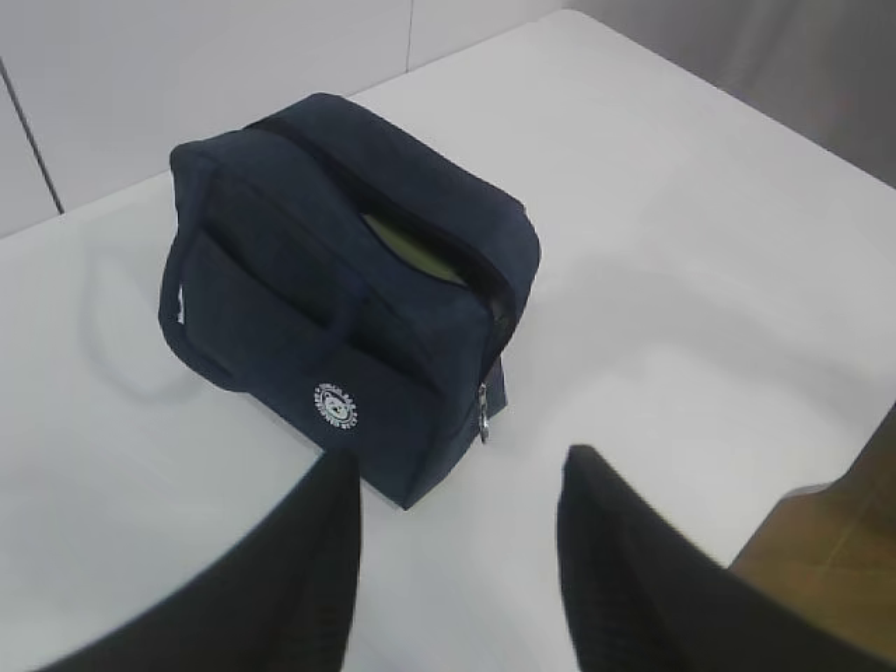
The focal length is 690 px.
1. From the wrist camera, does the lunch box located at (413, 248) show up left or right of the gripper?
left
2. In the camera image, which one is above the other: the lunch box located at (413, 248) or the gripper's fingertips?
the lunch box located at (413, 248)
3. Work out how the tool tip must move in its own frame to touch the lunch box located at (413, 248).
left by 0.024 m / down by 0.034 m / forward by 0.278 m
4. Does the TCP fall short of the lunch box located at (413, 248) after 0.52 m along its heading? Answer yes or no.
no
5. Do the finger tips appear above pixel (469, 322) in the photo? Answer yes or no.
no
